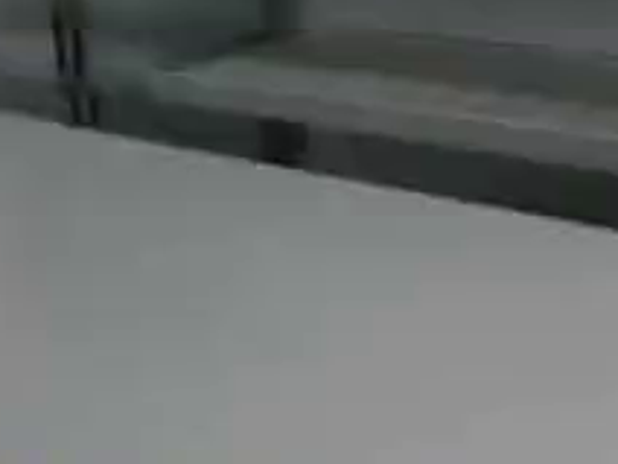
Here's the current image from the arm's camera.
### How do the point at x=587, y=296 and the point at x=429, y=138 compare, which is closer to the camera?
point at x=587, y=296

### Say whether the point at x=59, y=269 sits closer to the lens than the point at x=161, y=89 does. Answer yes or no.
yes

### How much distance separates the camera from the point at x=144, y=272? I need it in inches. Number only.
22.4

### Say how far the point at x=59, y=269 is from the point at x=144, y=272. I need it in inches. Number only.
1.9

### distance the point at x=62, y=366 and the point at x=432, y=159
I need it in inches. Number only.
44.0

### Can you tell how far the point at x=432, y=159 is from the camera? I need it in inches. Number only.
60.0

